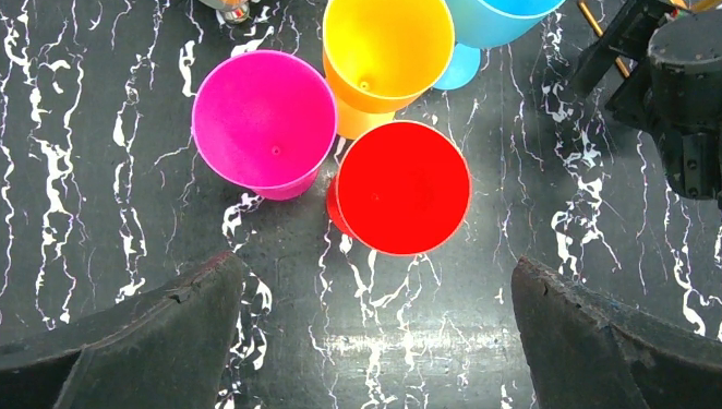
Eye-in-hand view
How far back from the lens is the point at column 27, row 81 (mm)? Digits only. 424
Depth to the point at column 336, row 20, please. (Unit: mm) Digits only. 313
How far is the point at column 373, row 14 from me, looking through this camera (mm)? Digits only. 328
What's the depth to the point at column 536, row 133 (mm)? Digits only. 473
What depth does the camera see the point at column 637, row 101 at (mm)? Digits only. 387
